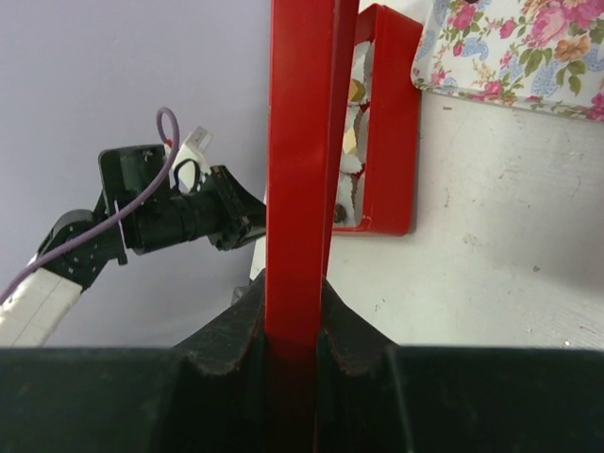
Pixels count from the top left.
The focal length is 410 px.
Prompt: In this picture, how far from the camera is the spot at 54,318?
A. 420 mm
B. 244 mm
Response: A

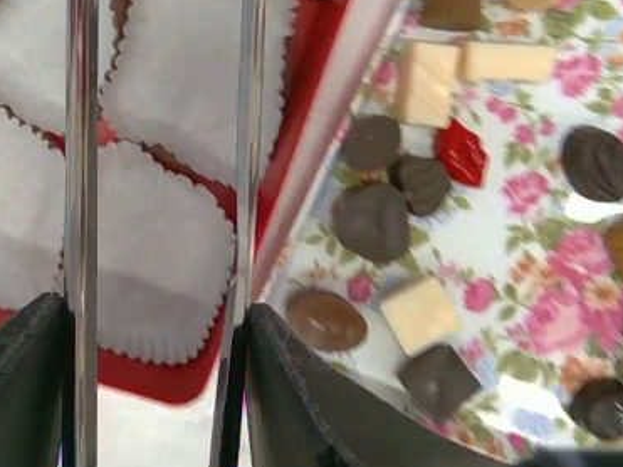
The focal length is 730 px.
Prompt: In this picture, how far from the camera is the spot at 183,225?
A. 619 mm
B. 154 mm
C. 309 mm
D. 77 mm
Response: C

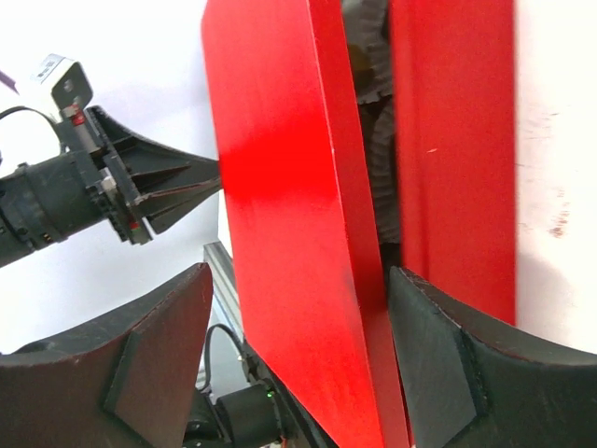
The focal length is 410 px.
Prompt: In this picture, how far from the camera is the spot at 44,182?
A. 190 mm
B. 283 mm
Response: B

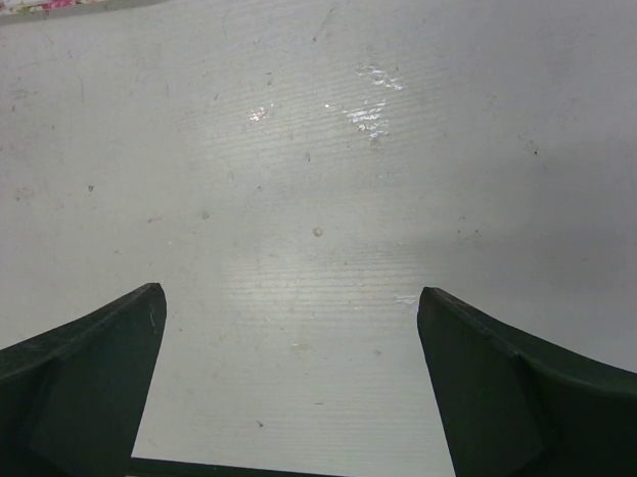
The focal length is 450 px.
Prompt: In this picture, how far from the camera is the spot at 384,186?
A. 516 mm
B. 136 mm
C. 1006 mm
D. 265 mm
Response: D

